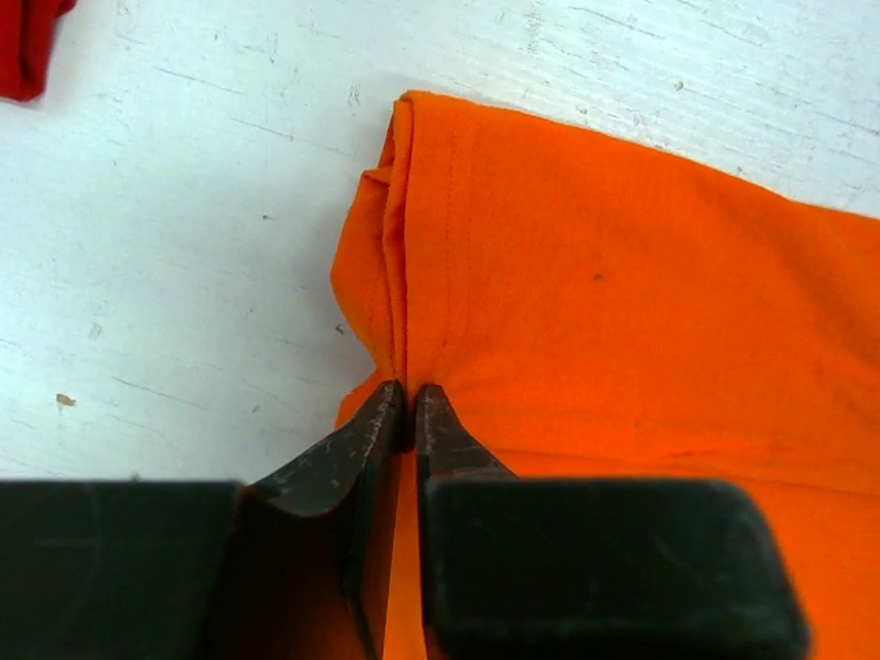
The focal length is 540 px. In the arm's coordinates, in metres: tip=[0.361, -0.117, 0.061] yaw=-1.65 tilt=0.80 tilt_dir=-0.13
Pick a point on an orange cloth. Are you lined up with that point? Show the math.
Orange cloth: at (619, 308)
Where the gripper would land if lowered straight down: (410, 384)
Gap right in the picture ≈ 0.072 m
Gap up in the picture ≈ 0.023 m
Picture right, in the arm's axes = (cos(yaw), sin(yaw)) = (cos(-1.65), sin(-1.65)) = (-0.079, -0.997)
Picture up, in the arm's axes = (-sin(yaw), cos(yaw)) = (0.997, -0.079)
Move = gap right × picture right + gap up × picture up = 0.072 × (-0.079, -0.997) + 0.023 × (0.997, -0.079) = (0.017, -0.074) m
New position = tip + move = (0.361, -0.117) + (0.017, -0.074) = (0.378, -0.191) m
Length of the move = √(0.017² + (-0.074)²) = 0.076 m
Lined up (within 0.02 m)? 0.076 ≥ 0.02, so no
